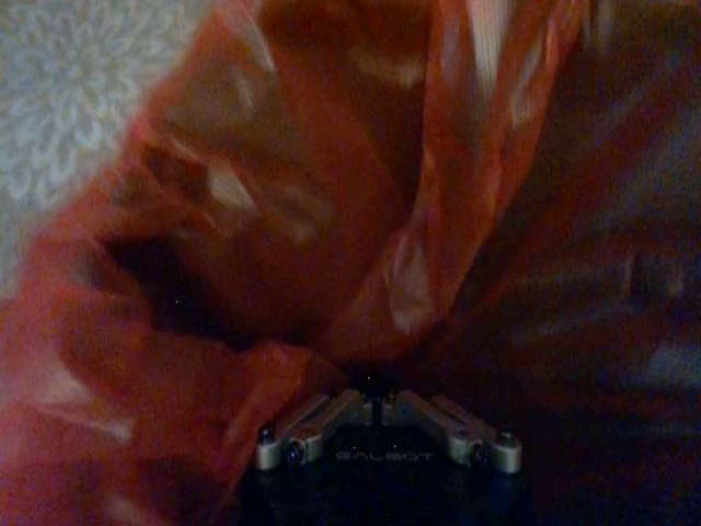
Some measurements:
the spot at x=30, y=105 distance from viewpoint: 45.2 cm.
the spot at x=64, y=168 distance from viewpoint: 41.9 cm.
the spot at x=105, y=77 distance from viewpoint: 47.9 cm.
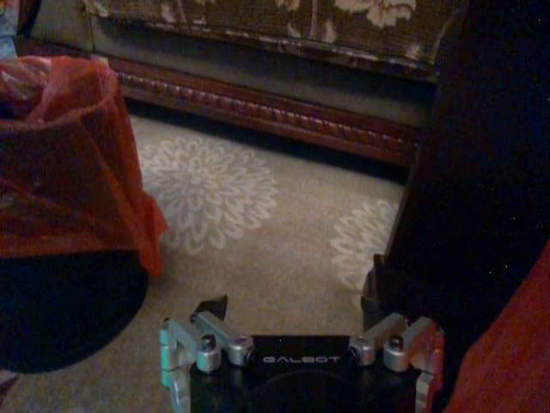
the carpet near x=259, y=224 distance from viewpoint: 66.7 cm.
the garbage bag near x=70, y=163 distance from viewpoint: 31.6 cm.
the spot at x=468, y=93 distance from viewpoint: 36.1 cm.
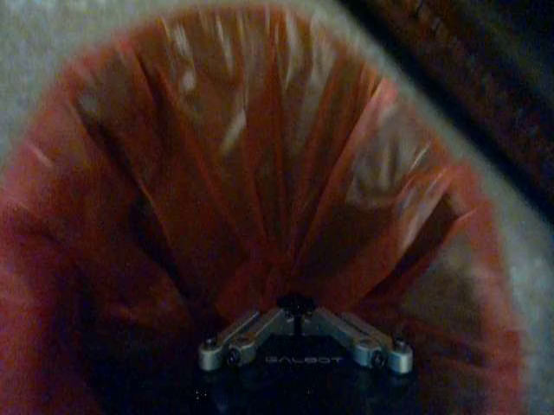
the spot at x=448, y=131 distance from viewpoint: 64.5 cm.
the spot at x=469, y=61 distance from viewpoint: 50.7 cm.
the spot at x=3, y=66 distance from viewpoint: 33.9 cm.
